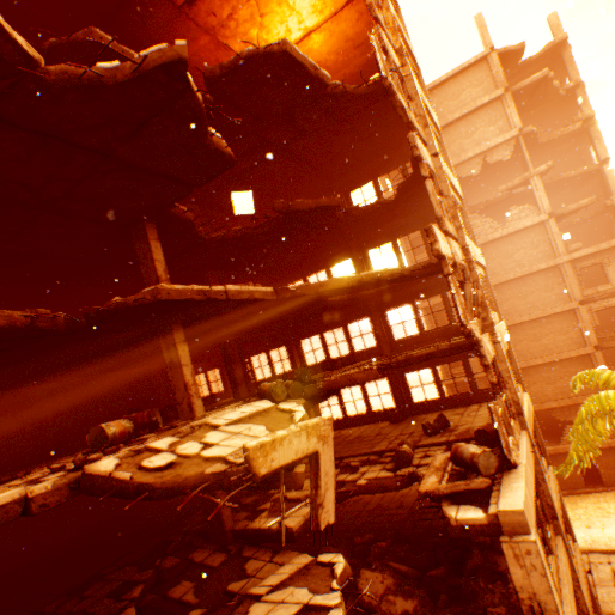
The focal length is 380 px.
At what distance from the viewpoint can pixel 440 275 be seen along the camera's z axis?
645 inches

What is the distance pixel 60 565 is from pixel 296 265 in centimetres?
1471

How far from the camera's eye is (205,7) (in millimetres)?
12172

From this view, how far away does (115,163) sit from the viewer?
830 centimetres

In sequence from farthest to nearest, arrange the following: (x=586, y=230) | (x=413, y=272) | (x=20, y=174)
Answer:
1. (x=586, y=230)
2. (x=413, y=272)
3. (x=20, y=174)

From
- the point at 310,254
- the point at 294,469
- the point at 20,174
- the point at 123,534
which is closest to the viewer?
the point at 294,469

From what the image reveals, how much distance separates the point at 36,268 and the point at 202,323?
5229 millimetres

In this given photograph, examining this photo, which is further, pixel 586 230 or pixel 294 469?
pixel 586 230

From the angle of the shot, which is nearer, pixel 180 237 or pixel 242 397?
pixel 180 237

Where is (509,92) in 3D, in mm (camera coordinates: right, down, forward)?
(14009, -14763, 26884)

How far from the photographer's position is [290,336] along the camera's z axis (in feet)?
66.1

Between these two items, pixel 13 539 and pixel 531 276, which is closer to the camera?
pixel 13 539

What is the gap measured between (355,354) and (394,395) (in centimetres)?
266

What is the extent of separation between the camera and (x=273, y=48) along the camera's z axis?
990 centimetres

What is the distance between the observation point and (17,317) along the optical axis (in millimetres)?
7007

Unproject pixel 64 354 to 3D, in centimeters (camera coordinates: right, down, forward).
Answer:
(-659, 132, 1064)

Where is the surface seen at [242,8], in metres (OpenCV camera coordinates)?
(-1.98, -9.18, 12.54)

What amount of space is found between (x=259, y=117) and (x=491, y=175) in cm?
2700

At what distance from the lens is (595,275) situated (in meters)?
32.4

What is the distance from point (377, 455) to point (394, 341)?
20.2 ft

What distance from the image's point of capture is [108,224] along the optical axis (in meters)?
10.7

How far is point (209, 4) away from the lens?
1210 centimetres

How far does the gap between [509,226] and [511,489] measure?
79.3 feet
